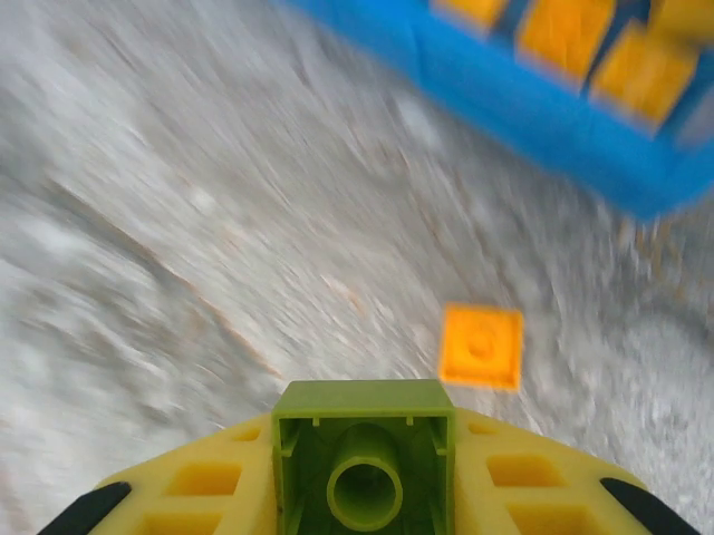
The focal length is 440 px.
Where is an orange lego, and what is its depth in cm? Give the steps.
Location: (482, 339)
Opposite edges: (442, 343), (521, 350)
Apparent size = √((521 - 442)² + (350 - 343)²) = 79 px
Real size ≈ 3.2 cm
Distance = focal length · real size / apparent size = 440 · 3.2 / 79 = 17.8 cm
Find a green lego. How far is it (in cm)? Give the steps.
Location: (363, 448)
Opposite edges: (275, 457), (453, 457)
Apparent size = 453 - 275 = 178 px
Real size ≈ 2.9 cm
Distance = focal length · real size / apparent size = 440 · 2.9 / 178 = 7.2 cm
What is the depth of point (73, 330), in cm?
21.4
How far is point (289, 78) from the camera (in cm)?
22.5
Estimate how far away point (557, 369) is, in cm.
18.6
